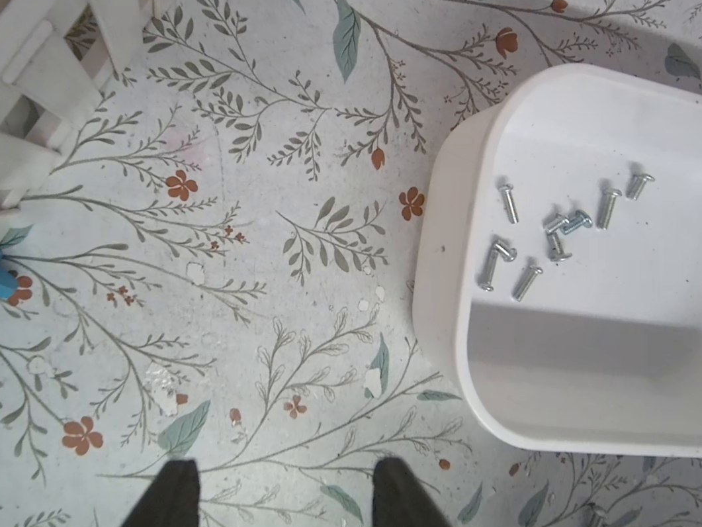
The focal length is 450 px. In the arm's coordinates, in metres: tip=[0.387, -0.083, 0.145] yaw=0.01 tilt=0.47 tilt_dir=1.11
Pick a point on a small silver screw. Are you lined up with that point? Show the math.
Small silver screw: at (612, 193)
Spot straight below the gripper: (235, 319)
Offset right in the image ≈ 0.229 m
Offset up in the image ≈ 0.061 m
Image right, in the arm's axes = (cos(yaw), sin(yaw)) = (cos(0.01), sin(0.01)) = (1.000, 0.010)
Image up, in the arm's axes = (-sin(yaw), cos(yaw)) = (-0.010, 1.000)
Move = offset right × image right + offset up × image up = 0.229 × (1.000, 0.010) + 0.061 × (-0.010, 1.000) = (0.228, 0.063) m
Goal = tip + move = (0.387, -0.083) + (0.228, 0.063) = (0.615, -0.020) m
Distance to move = √(0.228² + 0.063²) = 0.237 m
Lined up (within 0.02 m)? 0.237 ≥ 0.02, so no
